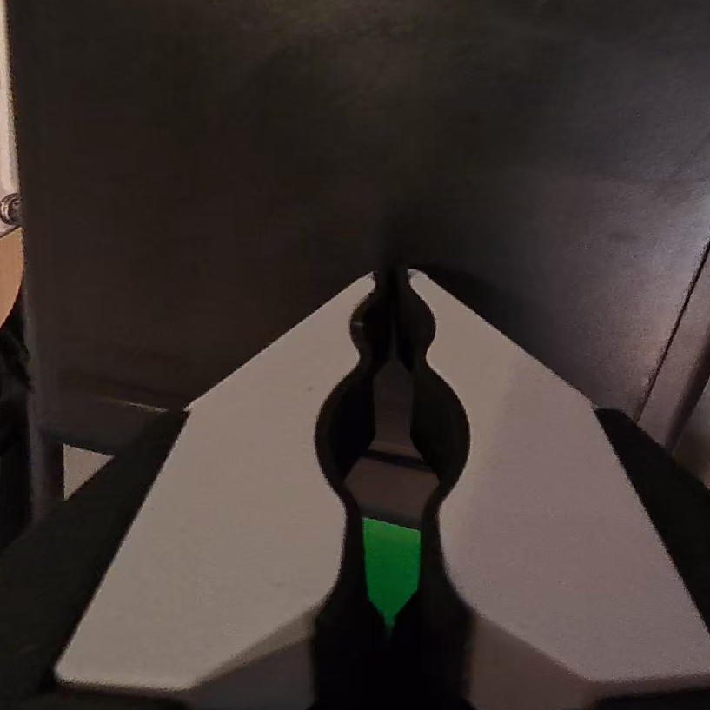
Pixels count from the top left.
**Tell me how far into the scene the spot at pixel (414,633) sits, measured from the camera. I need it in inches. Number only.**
15.8

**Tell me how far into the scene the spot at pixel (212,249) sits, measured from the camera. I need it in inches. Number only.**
6.2

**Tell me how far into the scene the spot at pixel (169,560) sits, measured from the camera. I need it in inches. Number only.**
3.0

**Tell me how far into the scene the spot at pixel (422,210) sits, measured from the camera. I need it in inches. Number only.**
5.6

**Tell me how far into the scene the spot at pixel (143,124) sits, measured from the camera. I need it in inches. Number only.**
5.8

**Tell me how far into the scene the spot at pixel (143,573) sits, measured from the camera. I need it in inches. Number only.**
3.0

